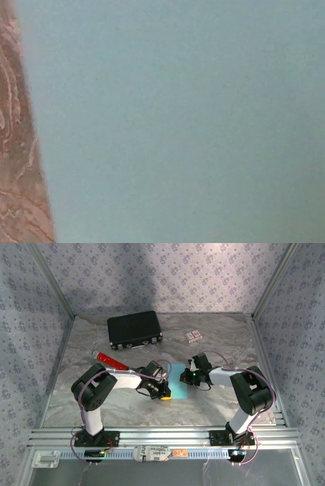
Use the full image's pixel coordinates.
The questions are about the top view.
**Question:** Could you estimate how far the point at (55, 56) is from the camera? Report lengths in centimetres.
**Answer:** Depth: 13.2 cm.

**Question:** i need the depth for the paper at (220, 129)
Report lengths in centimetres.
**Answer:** 9.1 cm or so.

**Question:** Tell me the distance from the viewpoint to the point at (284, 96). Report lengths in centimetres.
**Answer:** About 7.9 cm from the camera.

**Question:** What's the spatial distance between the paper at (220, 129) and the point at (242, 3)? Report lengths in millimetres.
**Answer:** The distance is about 24 mm.

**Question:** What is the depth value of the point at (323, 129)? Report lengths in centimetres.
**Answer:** Around 7.4 cm.

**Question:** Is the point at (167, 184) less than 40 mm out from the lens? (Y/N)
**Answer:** N

